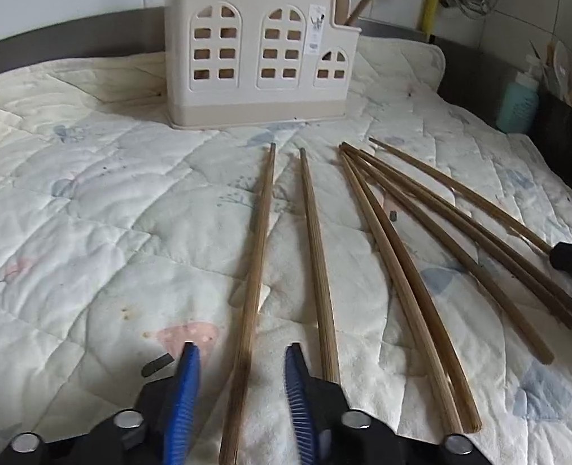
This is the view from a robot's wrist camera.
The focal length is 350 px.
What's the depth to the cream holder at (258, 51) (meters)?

0.285 m

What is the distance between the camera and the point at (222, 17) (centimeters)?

25.2 cm

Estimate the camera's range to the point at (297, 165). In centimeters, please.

27.2 cm

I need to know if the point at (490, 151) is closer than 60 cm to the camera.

yes

